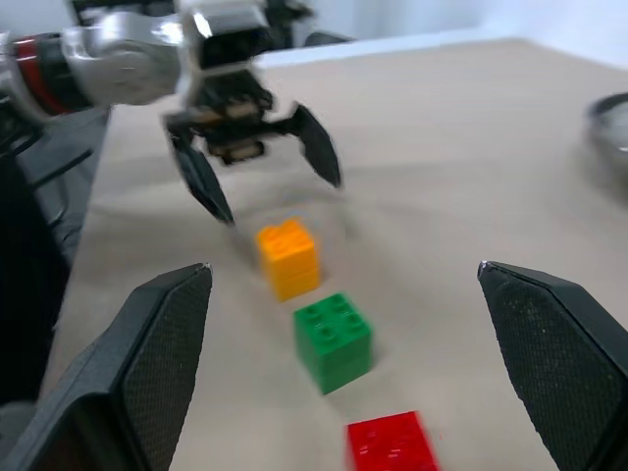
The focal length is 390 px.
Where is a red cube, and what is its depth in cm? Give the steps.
Location: (392, 444)
Edges: (347, 440), (429, 440)
Span in the image = 429 - 347 = 82 px
Real span ≈ 3.1 cm
Distance = focal length * real span / span in the image = 390 * 3.1 / 82 = 14.7 cm
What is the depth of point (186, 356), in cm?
8.0
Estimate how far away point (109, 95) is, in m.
0.306
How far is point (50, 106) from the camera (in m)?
0.307
